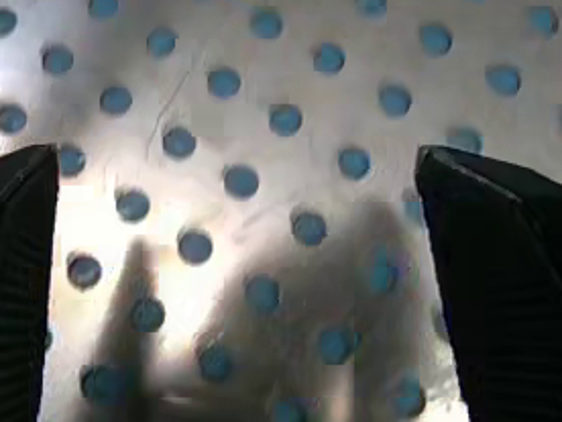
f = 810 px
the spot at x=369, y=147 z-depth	15.7 centimetres
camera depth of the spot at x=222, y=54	15.8 centimetres
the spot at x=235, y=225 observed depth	15.2 centimetres
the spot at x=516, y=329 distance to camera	8.3 centimetres
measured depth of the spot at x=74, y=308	14.7 centimetres
